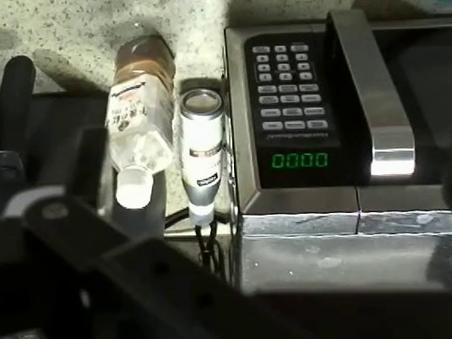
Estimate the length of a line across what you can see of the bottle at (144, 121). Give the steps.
Actual size ~ 6.4 cm
Opposite edges: (106, 121), (171, 122)
Size in pixels = sqrt((171 - 106)**2 + (122 - 121)**2) = 65 px
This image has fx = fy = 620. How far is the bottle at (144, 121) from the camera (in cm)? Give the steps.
Distance = focal length * actual size / size in pixels = 620 * 6.4 / 65 = 61.0 cm
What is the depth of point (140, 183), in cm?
55.5
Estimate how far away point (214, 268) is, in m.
0.843
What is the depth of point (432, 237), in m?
0.478
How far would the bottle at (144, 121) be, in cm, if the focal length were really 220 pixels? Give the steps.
Distance = focal length * actual size / size in pixels = 220 * 6.4 / 65 = 21.7 cm
